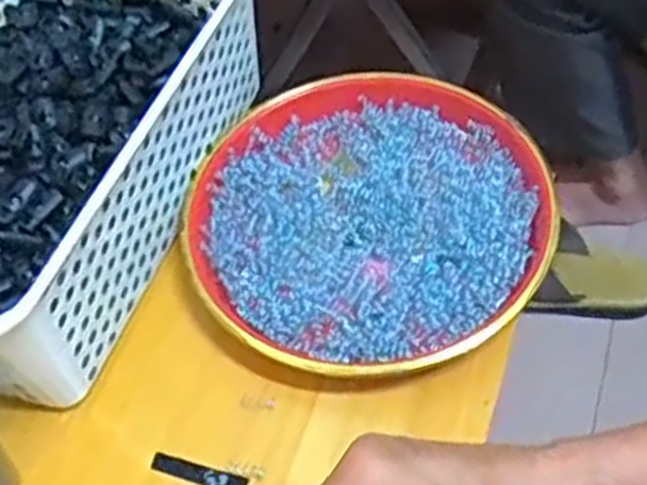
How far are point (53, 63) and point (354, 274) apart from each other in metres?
0.24

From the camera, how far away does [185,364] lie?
49.5 cm

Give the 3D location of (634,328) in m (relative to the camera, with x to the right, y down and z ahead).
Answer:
(0.389, 0.108, 1.036)

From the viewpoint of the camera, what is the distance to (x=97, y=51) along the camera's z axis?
561mm

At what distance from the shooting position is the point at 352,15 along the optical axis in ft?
3.44

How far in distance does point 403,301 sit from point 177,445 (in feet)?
0.48

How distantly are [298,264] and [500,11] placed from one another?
50.8 centimetres

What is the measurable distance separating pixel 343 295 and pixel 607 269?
2.121ft

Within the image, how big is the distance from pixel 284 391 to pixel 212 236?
108 millimetres

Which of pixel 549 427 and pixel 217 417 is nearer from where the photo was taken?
pixel 217 417

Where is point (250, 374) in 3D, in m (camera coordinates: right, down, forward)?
(-0.041, 0.075, 0.487)

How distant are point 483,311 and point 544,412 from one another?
659mm

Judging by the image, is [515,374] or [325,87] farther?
[515,374]

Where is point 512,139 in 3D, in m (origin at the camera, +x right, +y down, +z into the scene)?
(0.121, -0.066, 0.536)

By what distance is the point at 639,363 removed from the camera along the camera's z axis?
104.5 cm

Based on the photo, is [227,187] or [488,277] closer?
[488,277]

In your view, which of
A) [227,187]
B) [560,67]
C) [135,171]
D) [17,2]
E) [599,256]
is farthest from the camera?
[599,256]

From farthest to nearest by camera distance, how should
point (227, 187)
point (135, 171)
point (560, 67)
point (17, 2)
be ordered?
point (560, 67) → point (17, 2) → point (227, 187) → point (135, 171)

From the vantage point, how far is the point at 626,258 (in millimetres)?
1058

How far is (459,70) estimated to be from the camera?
133.3 centimetres

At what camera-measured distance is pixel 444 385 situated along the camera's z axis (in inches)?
18.36

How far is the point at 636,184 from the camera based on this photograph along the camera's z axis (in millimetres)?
1042

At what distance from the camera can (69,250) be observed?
423 millimetres
